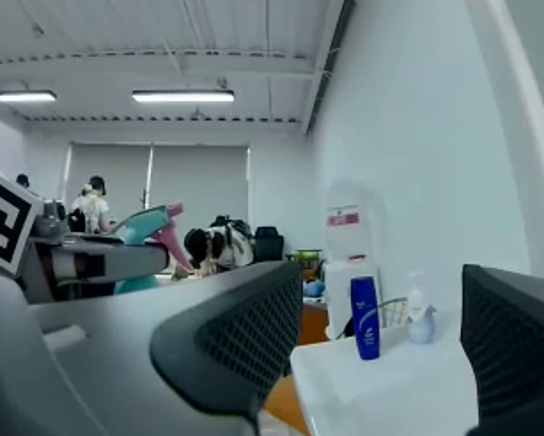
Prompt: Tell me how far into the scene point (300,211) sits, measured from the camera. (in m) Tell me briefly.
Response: Point (300,211) has a depth from the camera of 4.28 m.

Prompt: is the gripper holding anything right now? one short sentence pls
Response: No, the gripper's jaws are open and nothing is between their tips.

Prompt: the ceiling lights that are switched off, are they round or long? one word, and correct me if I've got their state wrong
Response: On

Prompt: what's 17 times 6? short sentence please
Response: 17 times 6 is 102.

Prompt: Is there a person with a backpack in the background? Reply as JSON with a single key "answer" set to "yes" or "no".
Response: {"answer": "yes"}

